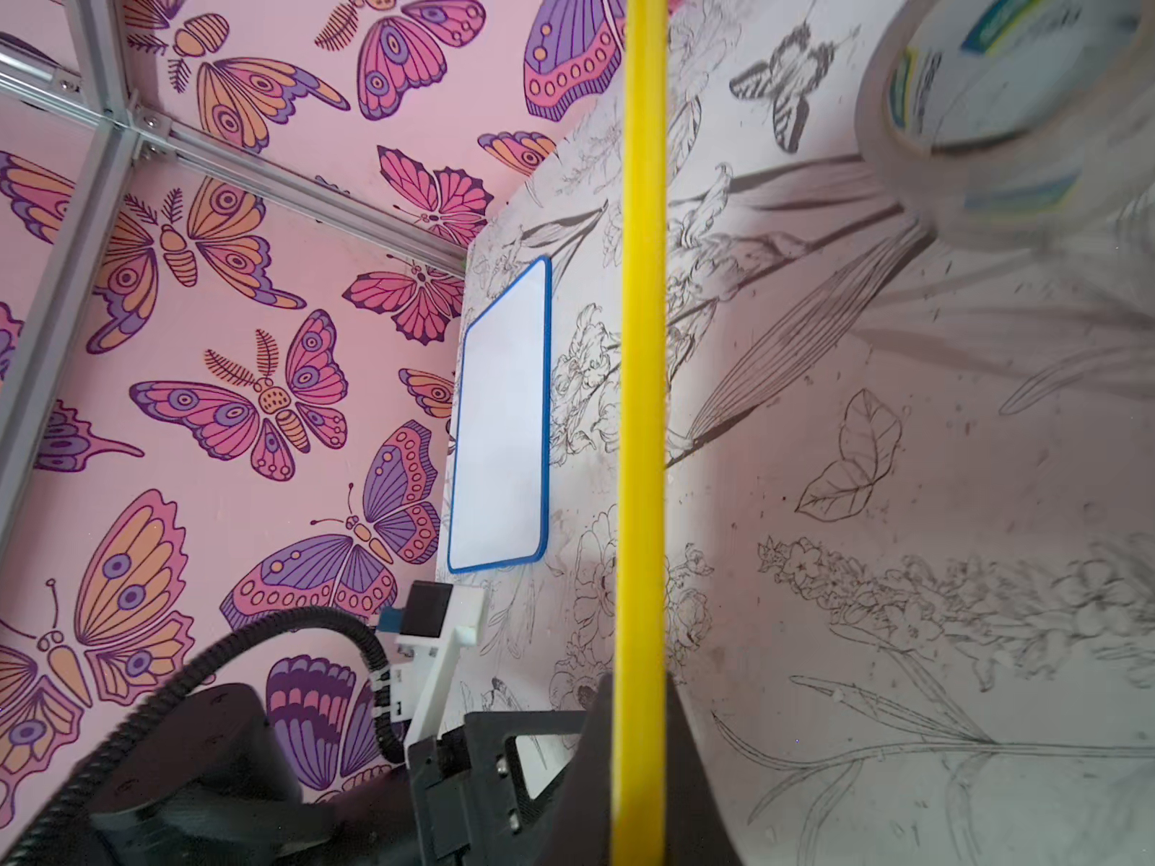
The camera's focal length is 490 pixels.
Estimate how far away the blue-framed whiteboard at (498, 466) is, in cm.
53.5
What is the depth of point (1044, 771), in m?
0.167
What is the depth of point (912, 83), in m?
0.210
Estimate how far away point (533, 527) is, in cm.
45.0
